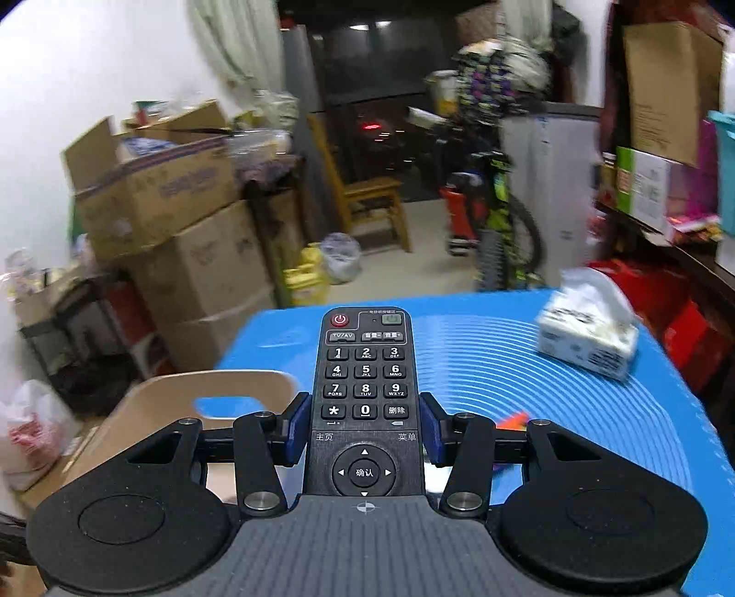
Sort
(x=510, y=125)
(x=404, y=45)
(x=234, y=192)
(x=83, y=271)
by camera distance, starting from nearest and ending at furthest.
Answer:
1. (x=83, y=271)
2. (x=234, y=192)
3. (x=510, y=125)
4. (x=404, y=45)

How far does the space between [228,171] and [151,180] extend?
36.1 centimetres

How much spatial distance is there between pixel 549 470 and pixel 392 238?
7.923ft

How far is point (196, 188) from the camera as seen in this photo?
0.861 meters

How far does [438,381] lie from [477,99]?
189.0cm

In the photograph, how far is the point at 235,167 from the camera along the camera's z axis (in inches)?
42.15

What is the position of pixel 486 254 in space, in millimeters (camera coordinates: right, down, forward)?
(250, -143, 675)

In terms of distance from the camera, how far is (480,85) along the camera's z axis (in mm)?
1555

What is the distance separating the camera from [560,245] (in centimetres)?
130.6

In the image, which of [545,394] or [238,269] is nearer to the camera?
[545,394]

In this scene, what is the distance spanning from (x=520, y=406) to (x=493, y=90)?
1928 millimetres

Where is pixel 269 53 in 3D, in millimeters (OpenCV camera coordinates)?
(-527, -1471, 1384)

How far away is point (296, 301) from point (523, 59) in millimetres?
1726

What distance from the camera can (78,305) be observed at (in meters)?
0.711

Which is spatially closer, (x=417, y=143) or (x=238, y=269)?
(x=238, y=269)

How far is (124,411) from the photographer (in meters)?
0.279

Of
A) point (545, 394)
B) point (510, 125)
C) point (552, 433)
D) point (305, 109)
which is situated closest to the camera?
point (552, 433)

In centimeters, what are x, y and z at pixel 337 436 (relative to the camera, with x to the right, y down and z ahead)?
(-0.9, 3.7, 10.7)

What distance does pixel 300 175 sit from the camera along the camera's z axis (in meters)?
1.659

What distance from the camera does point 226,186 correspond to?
1.008 m

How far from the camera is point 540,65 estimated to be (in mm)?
1258

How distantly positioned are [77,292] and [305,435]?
3.294ft

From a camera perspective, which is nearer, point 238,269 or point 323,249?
point 238,269
